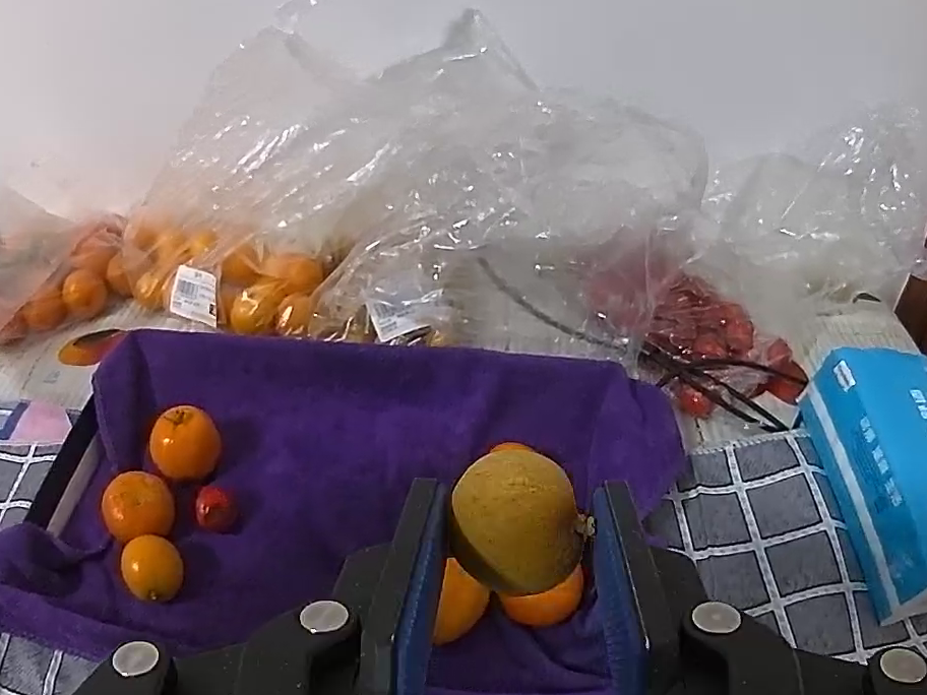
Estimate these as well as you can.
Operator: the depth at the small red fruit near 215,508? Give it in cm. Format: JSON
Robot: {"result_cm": 28.8}
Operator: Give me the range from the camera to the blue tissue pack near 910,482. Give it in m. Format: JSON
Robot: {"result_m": 0.271}
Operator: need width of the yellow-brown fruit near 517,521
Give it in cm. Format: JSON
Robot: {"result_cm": 2.7}
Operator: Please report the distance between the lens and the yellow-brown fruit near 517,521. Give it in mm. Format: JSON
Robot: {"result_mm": 109}
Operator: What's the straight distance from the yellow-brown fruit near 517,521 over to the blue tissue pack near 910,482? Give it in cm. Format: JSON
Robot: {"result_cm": 26.1}
